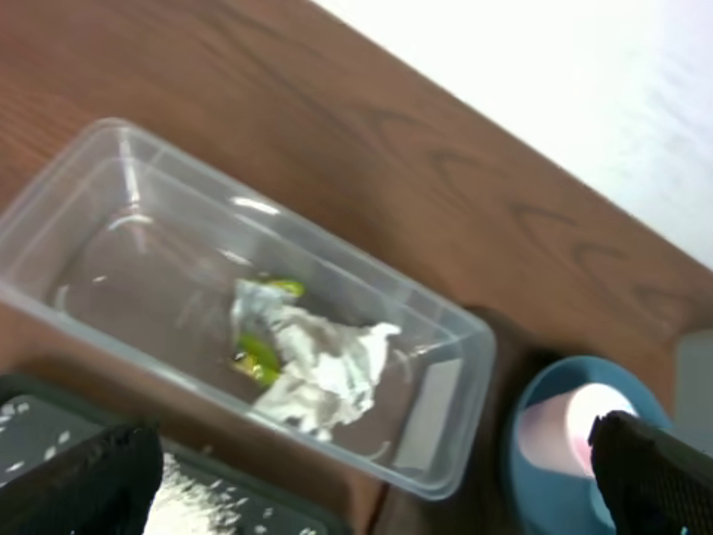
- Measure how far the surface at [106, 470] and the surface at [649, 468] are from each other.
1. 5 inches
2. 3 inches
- 2. 3 inches
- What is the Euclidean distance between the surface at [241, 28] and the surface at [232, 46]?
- 1 inch
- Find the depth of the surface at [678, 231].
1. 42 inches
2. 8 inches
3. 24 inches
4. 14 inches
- 3. 24 inches
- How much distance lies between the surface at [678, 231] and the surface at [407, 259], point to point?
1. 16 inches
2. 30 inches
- 1. 16 inches
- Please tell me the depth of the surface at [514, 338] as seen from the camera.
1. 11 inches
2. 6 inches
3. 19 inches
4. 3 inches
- 3. 19 inches
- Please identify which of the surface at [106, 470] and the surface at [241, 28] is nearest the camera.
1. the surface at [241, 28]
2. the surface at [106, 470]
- 2. the surface at [106, 470]
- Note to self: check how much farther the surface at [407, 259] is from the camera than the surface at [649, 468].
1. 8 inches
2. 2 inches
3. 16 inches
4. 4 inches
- 3. 16 inches
